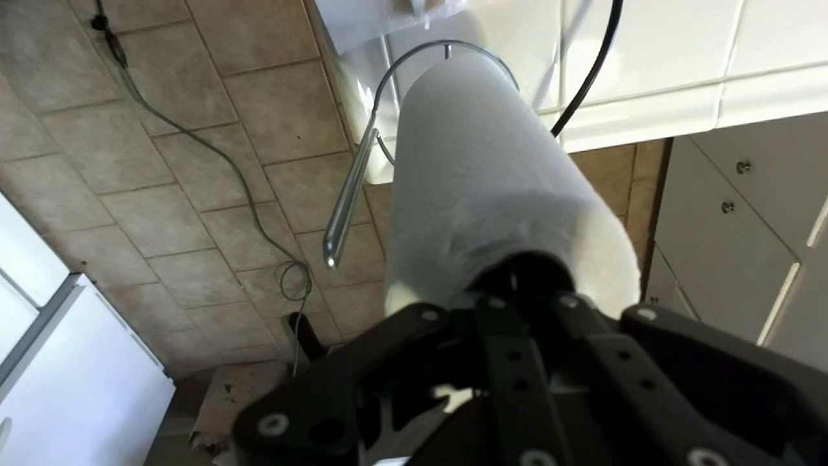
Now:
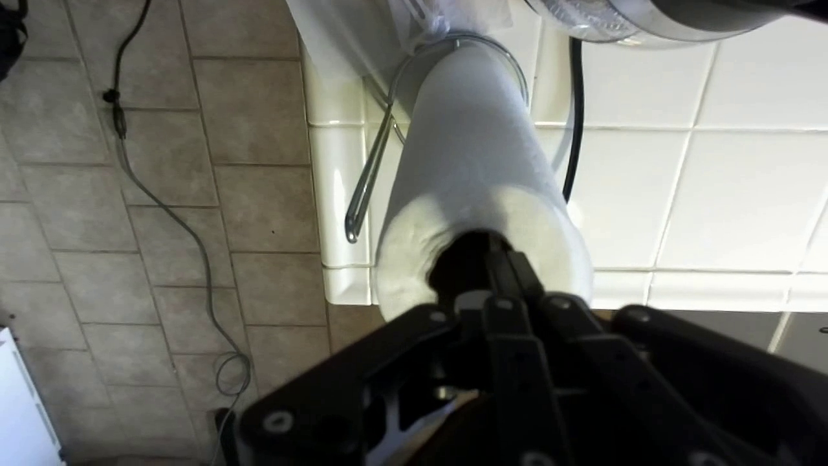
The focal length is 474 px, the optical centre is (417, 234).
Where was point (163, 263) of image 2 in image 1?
[202, 189]
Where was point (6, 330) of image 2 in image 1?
[83, 276]
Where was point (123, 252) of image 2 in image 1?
[162, 185]
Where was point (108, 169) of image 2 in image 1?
[121, 103]
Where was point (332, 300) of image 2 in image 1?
[373, 180]
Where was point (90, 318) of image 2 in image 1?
[152, 252]
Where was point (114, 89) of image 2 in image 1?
[100, 14]
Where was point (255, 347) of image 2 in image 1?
[309, 253]
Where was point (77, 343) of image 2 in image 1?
[148, 277]
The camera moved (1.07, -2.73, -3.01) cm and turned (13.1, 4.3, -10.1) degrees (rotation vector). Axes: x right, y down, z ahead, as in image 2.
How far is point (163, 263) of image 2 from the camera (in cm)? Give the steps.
In image 1: (202, 189)
Lens distortion: small
Corrected for the turn = (202, 189) rotated by (-13.1, -4.3, 10.1) degrees = (161, 256)
Parallax in y = 256 - 263 = -7 px, too small to triangulate
Estimated depth ~ 161.9 cm
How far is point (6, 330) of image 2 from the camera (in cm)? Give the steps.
In image 1: (83, 276)
Lens distortion: small
Corrected for the turn = (83, 276) rotated by (-13.1, -4.3, 10.1) degrees = (1, 325)
Parallax in x = 1 - 6 = -5 px, too small to triangulate
Estimated depth ~ 175.6 cm
